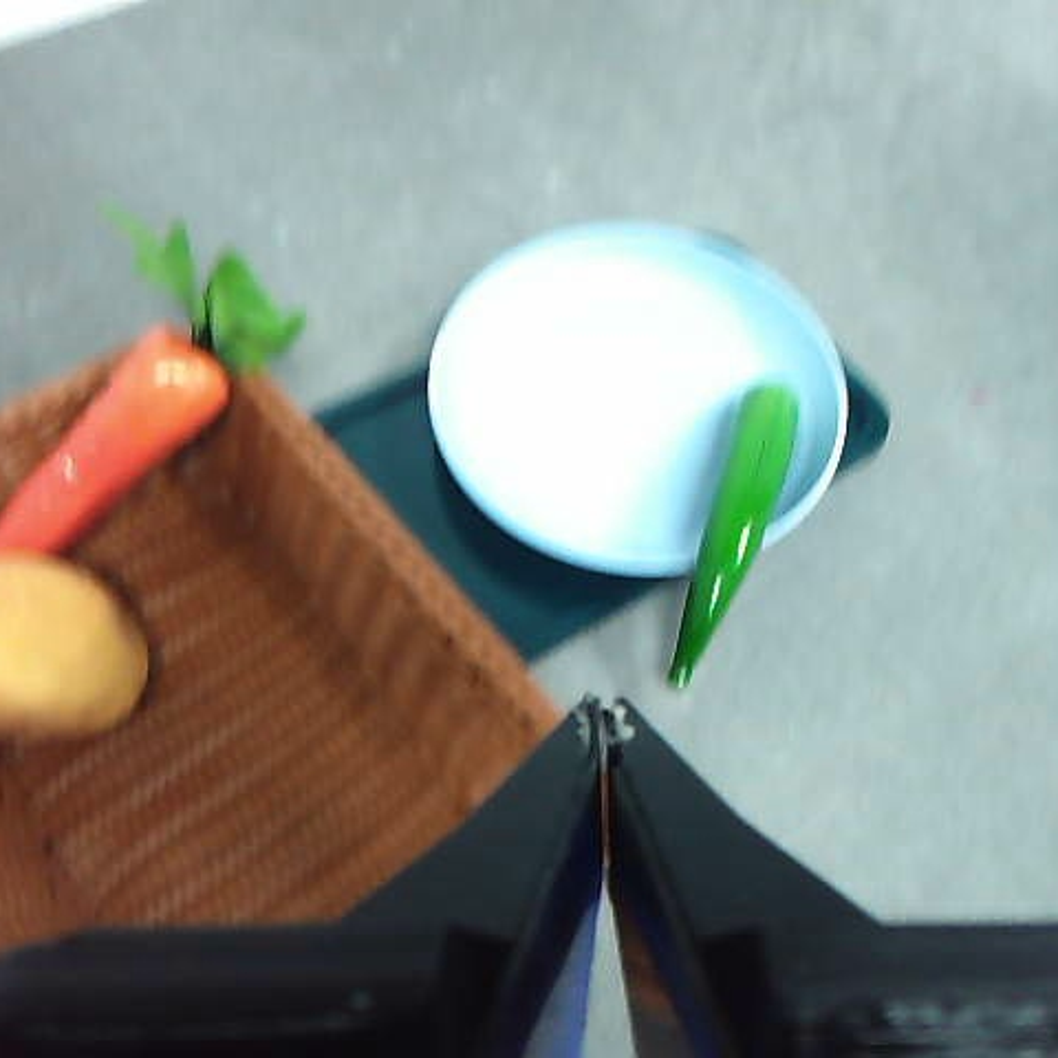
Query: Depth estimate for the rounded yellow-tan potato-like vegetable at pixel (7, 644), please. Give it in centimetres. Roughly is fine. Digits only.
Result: 35
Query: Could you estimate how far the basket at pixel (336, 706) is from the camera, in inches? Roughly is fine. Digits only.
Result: 16
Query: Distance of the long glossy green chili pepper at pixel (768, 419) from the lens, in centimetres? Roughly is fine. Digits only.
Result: 46
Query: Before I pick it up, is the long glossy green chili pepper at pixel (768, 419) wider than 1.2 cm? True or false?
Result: True
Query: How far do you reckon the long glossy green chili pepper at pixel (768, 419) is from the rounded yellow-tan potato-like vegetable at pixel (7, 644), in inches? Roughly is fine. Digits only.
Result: 13
